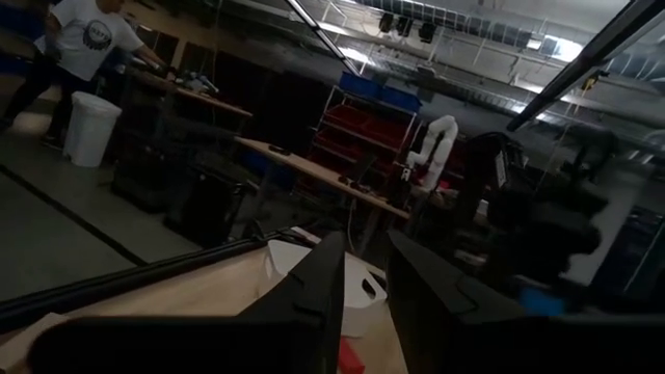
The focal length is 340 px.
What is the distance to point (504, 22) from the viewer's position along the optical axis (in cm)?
312.7

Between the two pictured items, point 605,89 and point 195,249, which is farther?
point 605,89

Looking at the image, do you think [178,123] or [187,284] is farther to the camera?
[178,123]

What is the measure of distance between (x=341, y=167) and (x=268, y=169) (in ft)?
2.920

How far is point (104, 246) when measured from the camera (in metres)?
2.079

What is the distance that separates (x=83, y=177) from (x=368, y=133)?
2.915 meters

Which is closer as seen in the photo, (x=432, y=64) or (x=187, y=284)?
(x=187, y=284)

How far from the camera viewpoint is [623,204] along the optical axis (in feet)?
13.481

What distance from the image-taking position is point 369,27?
422.5 centimetres

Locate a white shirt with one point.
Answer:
(85, 33)

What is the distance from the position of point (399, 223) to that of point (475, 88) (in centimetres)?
217.8

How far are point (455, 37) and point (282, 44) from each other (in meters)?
2.248

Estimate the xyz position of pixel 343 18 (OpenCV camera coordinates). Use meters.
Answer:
(0.111, -2.220, 4.319)

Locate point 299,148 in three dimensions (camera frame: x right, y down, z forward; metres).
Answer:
(-0.441, -0.532, 4.245)

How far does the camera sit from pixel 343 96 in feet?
13.893

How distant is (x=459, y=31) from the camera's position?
11.893 ft

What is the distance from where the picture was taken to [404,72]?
14.786 ft

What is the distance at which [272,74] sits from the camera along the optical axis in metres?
4.411
